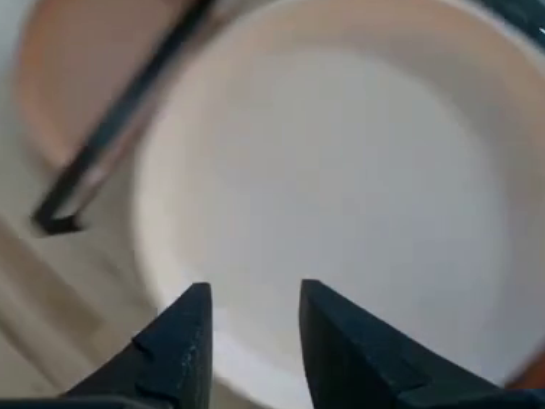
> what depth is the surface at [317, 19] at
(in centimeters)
Approximately 21.4 cm.
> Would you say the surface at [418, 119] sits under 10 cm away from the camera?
No.
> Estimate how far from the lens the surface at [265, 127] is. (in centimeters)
Approximately 22.9 cm.
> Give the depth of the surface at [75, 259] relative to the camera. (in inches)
Approximately 15.6 in.
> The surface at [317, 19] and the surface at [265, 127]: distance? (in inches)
Approximately 2.1 in.
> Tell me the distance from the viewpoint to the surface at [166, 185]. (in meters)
Approximately 0.220 m.
